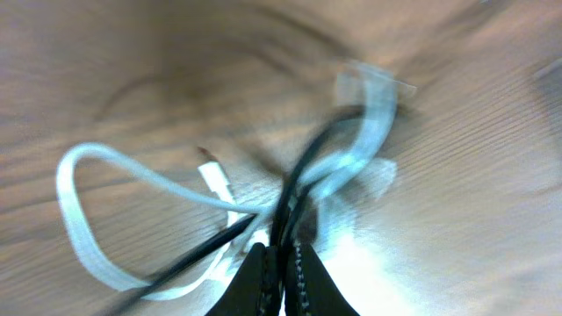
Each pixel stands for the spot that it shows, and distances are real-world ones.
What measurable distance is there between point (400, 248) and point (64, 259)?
235mm

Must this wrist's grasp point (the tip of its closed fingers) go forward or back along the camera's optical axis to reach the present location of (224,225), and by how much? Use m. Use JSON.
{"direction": "forward", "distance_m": 0.100}

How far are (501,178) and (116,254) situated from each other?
0.29 metres

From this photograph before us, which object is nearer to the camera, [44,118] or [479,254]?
[44,118]

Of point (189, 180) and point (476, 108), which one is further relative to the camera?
point (476, 108)

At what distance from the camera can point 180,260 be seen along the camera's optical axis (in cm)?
19.3

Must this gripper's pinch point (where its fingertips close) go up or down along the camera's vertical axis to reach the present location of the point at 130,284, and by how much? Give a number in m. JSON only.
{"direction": "down", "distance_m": 0.051}

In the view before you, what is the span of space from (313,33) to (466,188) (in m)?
0.17

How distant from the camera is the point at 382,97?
0.20 meters

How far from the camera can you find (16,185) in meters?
0.17

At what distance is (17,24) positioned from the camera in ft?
0.53

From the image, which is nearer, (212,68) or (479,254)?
(212,68)

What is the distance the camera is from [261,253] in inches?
3.29

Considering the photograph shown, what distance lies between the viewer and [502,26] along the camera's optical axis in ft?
0.70

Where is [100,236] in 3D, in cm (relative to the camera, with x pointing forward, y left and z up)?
(18.2, 11.8, -5.0)

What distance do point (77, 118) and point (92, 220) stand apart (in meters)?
0.07

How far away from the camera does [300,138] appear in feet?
0.65

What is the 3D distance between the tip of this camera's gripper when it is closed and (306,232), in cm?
11.3

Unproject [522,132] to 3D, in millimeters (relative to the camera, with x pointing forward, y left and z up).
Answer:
(229, -194, 21)

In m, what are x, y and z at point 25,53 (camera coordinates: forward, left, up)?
(0.164, 0.149, 0.061)

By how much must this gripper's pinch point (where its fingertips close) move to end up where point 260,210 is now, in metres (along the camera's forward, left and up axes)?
(0.103, 0.015, -0.002)

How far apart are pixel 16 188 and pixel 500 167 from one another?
1.123 ft

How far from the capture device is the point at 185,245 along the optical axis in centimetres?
19.2

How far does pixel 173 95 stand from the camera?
0.18 metres

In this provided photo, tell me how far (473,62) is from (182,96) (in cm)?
21.4
